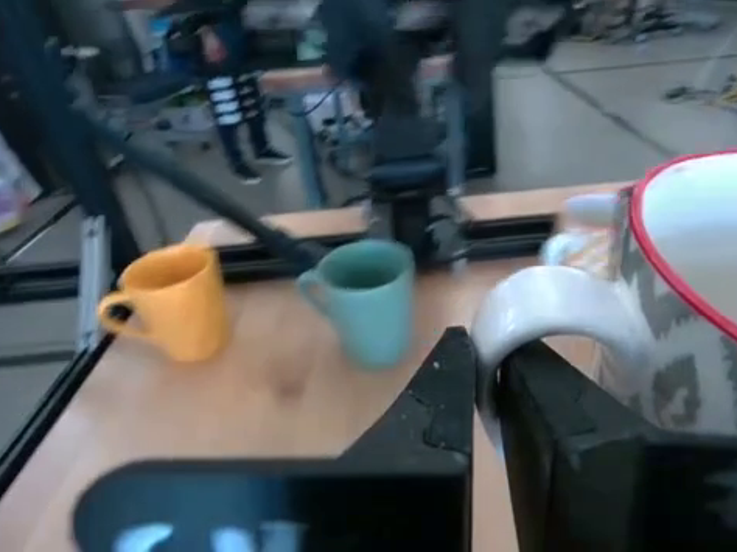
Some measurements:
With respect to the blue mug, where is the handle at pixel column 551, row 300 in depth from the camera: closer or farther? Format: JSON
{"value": "closer"}
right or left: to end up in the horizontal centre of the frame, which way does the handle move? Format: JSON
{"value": "left"}
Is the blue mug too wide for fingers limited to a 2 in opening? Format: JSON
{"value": true}
